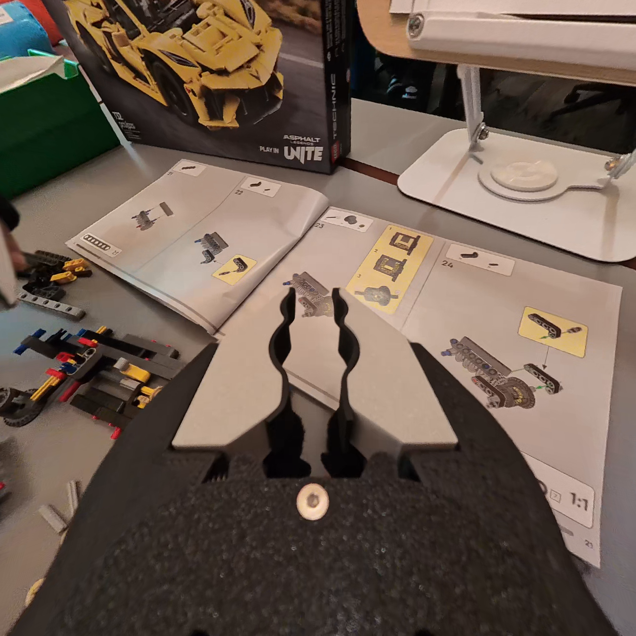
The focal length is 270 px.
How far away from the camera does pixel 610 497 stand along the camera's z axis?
0.145 meters

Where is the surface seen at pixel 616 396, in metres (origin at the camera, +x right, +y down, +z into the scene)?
(0.191, 0.050, 0.170)

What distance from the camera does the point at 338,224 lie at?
28.1 centimetres

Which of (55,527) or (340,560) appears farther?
(55,527)

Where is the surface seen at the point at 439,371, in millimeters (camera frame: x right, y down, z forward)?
(38, 17, 83)

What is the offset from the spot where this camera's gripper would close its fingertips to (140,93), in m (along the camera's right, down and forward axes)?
(-0.244, -0.294, 0.216)

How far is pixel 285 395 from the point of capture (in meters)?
0.075

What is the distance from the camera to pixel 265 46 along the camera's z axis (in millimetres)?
261

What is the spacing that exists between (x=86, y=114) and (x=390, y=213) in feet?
1.596

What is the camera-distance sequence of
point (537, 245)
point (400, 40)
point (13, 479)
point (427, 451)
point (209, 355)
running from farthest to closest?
point (537, 245), point (400, 40), point (13, 479), point (209, 355), point (427, 451)

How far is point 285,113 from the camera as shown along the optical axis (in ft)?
0.995

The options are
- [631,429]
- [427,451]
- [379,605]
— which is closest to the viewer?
[379,605]

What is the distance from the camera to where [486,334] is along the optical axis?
0.655 feet

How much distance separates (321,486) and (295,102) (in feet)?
1.172

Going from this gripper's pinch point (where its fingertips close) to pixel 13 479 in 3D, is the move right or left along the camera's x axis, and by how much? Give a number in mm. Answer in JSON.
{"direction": "left", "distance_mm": 208}

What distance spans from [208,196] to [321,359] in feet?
0.864

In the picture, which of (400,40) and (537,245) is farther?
(537,245)

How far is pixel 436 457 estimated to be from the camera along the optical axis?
60 millimetres

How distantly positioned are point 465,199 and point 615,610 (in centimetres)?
30.7

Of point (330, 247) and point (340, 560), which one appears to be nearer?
point (340, 560)

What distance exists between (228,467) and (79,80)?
585 mm

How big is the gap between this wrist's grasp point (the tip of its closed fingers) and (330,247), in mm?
125

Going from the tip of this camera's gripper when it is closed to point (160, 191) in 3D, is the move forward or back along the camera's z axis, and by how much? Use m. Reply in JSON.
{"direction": "forward", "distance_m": 0.206}

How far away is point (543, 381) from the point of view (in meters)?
0.178

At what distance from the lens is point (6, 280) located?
161mm

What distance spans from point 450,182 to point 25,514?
0.457m

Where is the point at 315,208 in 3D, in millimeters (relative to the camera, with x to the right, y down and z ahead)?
(-3, -117, 285)
